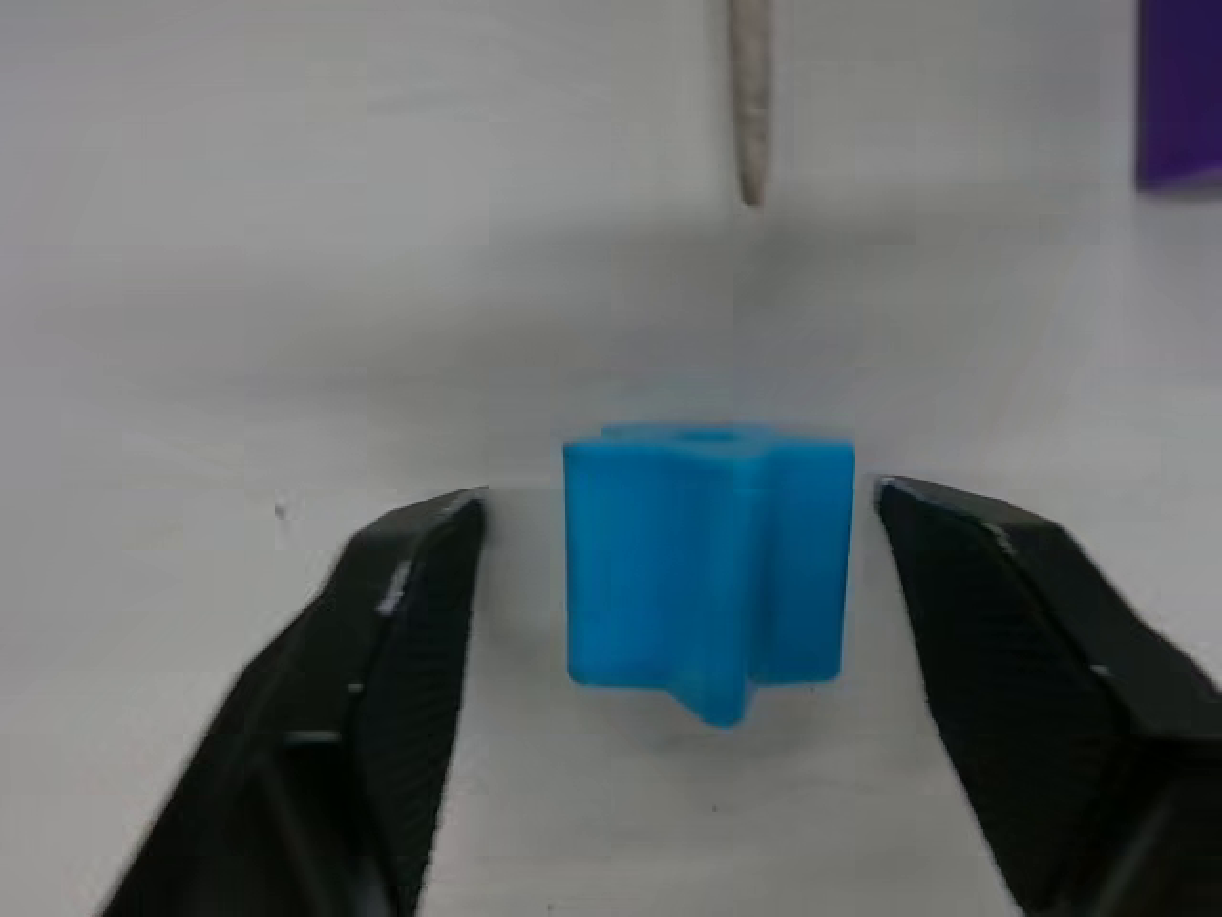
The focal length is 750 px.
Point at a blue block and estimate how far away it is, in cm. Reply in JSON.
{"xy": [707, 530], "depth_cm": 8.1}
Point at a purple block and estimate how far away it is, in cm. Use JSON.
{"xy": [1180, 29], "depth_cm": 8.6}
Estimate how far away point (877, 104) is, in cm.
9.2
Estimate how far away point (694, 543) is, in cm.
8.2
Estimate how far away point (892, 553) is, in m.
0.098
